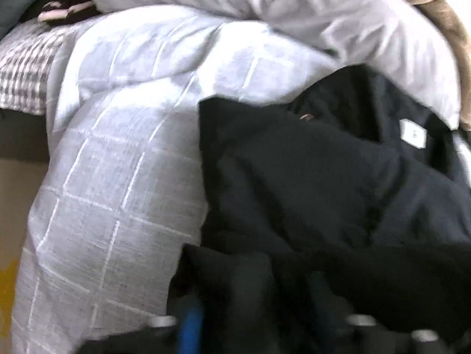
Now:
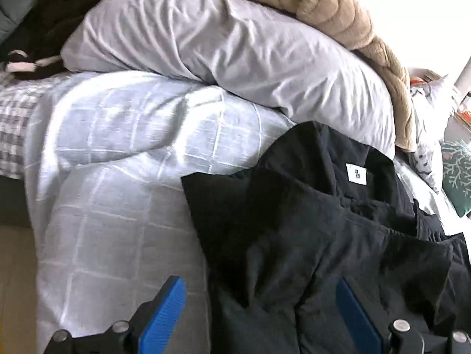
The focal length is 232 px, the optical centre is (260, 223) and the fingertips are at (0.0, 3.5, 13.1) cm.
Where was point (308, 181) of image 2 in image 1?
[356, 127]
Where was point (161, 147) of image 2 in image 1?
[186, 73]
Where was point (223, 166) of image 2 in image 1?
[256, 97]
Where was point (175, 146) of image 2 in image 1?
[200, 72]
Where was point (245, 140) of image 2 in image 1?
[286, 73]
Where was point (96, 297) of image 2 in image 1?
[76, 225]
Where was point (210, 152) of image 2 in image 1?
[241, 82]
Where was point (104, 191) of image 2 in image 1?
[112, 114]
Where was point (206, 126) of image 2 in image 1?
[240, 55]
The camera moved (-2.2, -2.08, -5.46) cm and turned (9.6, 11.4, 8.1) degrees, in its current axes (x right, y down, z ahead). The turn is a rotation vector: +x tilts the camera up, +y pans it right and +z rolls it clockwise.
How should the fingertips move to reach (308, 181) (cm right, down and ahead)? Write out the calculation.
Same point in image 1: (356, 127)
Lens distortion: too large to triangulate
Depth: about 33.2 cm
Right of the camera: about 7.1 cm
Down from the camera: about -6.3 cm
Offset = (right, down, depth) - fingertips = (7.1, -6.3, 33.2) - (0.0, 3.5, 13.1) = (7.1, -9.8, 20.1) cm
Between the fingers? no
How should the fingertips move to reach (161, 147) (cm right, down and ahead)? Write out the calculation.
Same point in image 1: (186, 73)
Lens distortion: too large to triangulate
Depth: about 27.9 cm
Right of the camera: about -13.2 cm
Down from the camera: about -10.2 cm
Offset = (right, down, depth) - fingertips = (-13.2, -10.2, 27.9) - (0.0, 3.5, 13.1) = (-13.2, -13.7, 14.8) cm
Between the fingers? no
